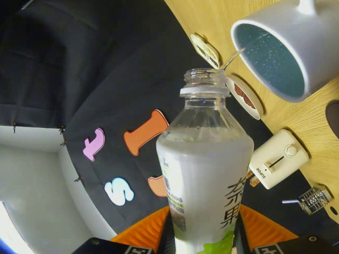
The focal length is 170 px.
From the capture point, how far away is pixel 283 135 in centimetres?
35.2

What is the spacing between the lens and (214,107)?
0.095m

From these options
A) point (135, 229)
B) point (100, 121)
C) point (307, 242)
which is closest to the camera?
point (307, 242)

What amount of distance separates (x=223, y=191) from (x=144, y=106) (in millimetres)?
903

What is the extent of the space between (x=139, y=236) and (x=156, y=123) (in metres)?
0.812

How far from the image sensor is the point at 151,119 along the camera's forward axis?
0.911m

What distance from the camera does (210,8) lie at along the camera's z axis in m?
0.280

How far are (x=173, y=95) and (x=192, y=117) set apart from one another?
79.7 centimetres

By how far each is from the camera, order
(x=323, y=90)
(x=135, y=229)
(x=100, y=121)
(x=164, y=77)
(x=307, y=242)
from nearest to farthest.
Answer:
(x=307, y=242), (x=135, y=229), (x=323, y=90), (x=164, y=77), (x=100, y=121)

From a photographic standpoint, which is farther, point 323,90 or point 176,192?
point 323,90

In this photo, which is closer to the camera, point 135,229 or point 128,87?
point 135,229

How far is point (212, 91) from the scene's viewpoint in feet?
0.300

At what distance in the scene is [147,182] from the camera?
0.873 meters

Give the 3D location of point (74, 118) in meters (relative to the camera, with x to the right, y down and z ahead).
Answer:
(-0.862, -0.092, 1.357)

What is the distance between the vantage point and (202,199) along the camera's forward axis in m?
0.085

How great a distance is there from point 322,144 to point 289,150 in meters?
0.092

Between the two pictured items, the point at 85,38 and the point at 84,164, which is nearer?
the point at 85,38

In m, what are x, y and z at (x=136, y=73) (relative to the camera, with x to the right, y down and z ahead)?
(-0.219, -0.385, 1.023)

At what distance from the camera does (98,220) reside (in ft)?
6.275

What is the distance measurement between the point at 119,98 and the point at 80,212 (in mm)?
2436

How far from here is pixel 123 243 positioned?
3.12 inches

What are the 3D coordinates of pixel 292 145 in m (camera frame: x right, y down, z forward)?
(0.295, 0.050, 0.329)

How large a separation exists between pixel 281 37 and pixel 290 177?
737mm
